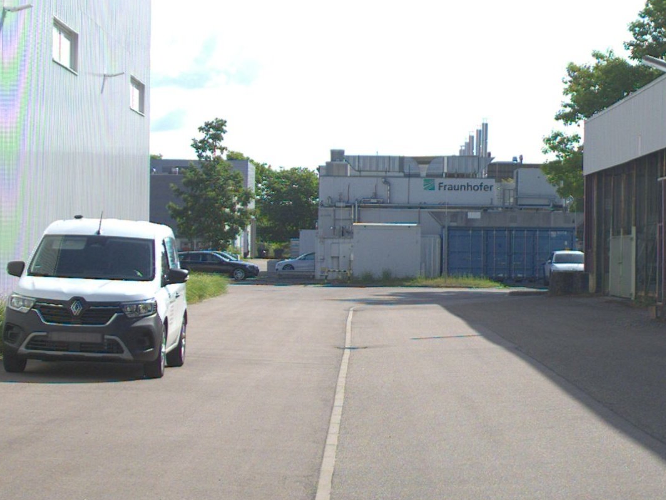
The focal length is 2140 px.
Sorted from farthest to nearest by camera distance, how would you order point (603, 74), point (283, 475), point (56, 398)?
point (603, 74), point (56, 398), point (283, 475)

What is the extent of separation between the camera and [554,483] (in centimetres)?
1407

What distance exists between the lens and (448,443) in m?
17.3

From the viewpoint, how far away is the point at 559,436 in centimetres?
1744

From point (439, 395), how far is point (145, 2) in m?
42.4

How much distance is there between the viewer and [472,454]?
16.1m

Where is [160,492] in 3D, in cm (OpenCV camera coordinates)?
(-110, 154, 1370)

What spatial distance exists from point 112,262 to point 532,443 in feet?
33.7

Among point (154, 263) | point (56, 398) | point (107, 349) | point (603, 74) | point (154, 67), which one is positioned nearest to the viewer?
point (56, 398)

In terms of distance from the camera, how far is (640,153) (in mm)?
60433

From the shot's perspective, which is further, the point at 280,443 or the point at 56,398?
the point at 56,398

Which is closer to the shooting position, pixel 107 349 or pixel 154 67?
pixel 107 349

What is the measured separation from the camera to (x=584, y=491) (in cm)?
1359

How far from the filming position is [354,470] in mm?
15447

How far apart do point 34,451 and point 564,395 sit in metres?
7.45

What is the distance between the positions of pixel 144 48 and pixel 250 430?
4596 cm

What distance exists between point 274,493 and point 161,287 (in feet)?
34.9

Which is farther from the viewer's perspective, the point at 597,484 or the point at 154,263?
the point at 154,263

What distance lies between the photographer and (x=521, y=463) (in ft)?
50.8

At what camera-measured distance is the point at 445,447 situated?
55.4 feet

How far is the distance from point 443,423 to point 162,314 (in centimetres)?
574

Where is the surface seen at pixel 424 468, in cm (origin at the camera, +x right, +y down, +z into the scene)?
(66, 156, 1542)

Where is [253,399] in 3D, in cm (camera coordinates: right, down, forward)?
(-81, 150, 2167)
